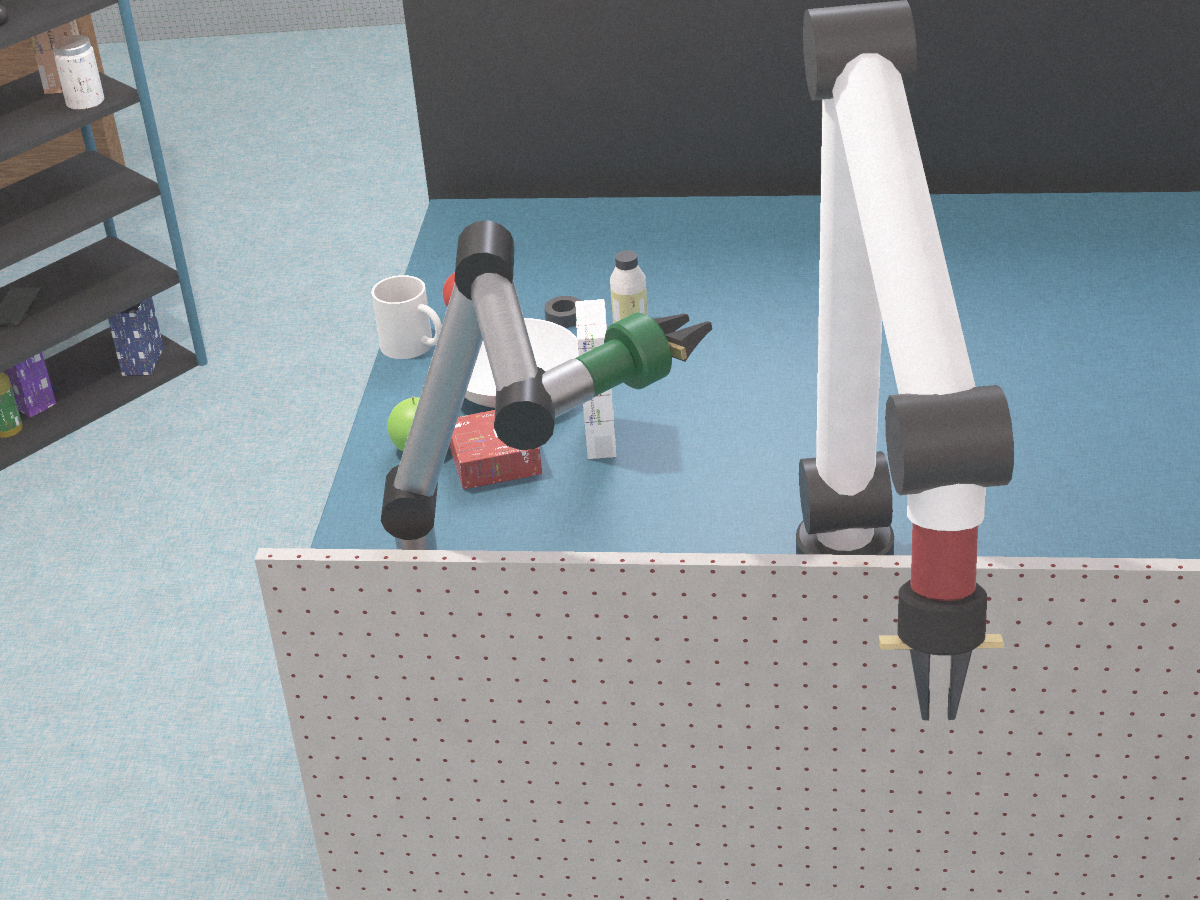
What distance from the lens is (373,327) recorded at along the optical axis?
4.419 meters

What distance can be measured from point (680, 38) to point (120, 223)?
2323mm

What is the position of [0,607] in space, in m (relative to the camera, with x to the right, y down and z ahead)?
(-1.101, 0.289, 3.722)

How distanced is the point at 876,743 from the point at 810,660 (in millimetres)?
144

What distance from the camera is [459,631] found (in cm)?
226.0

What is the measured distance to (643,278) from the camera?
2708mm

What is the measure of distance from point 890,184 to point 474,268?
0.460 metres

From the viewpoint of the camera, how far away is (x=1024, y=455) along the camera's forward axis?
2.469 meters

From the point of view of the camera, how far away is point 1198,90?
9.518 ft

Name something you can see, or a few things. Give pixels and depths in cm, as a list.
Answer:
- bottle (627,286): 269.7 cm
- mug (404,317): 270.1 cm

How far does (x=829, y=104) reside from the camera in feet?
6.283

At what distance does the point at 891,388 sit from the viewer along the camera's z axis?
260.4 cm

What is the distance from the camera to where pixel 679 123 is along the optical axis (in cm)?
301.6

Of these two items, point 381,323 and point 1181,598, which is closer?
point 1181,598

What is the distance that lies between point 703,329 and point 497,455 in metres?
0.466

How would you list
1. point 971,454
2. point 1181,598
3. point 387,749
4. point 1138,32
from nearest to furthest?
point 971,454, point 1181,598, point 387,749, point 1138,32

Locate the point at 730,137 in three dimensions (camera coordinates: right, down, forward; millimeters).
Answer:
(195, -466, 3021)

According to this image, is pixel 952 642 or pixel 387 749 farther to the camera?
pixel 387 749
